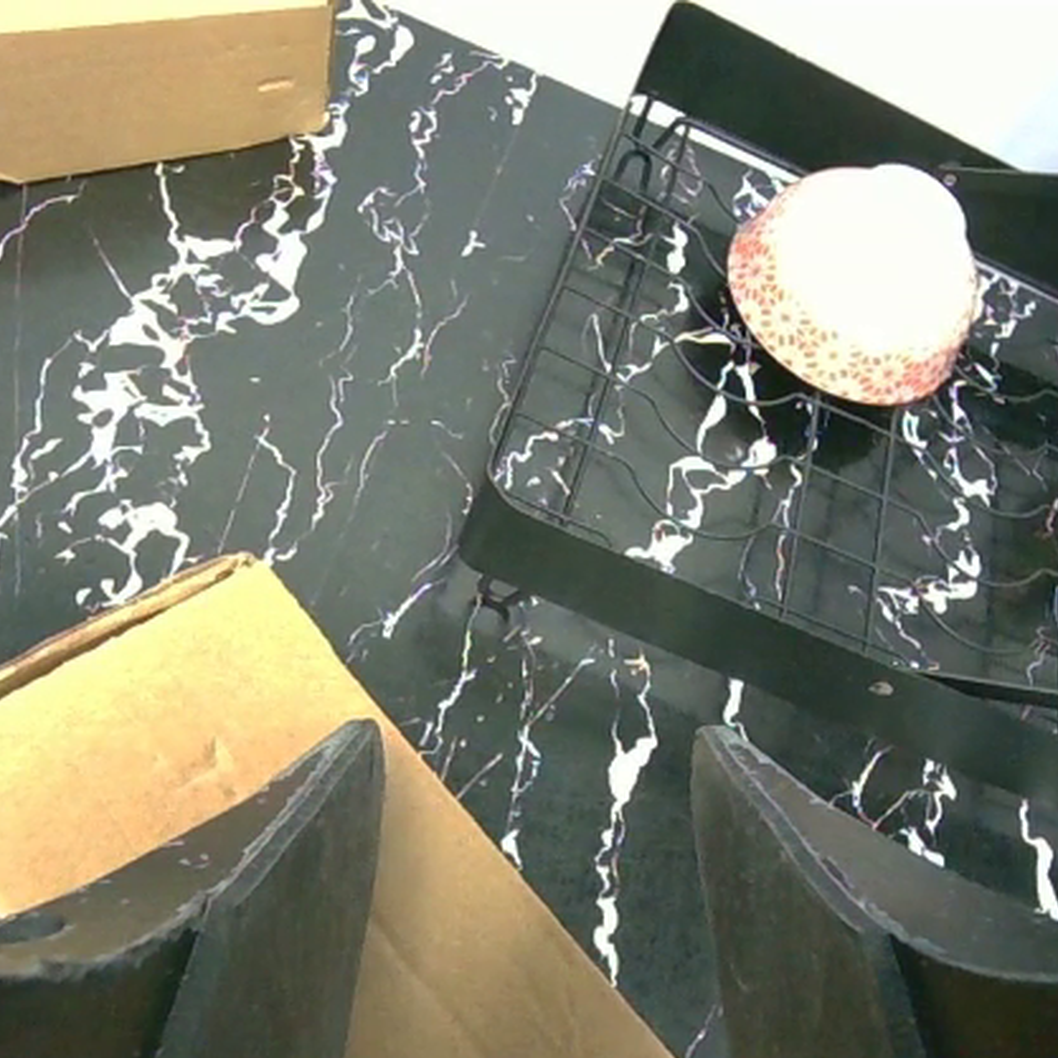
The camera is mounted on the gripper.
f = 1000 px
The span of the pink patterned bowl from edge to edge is 11 cm.
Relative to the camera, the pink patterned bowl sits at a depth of 41 cm.
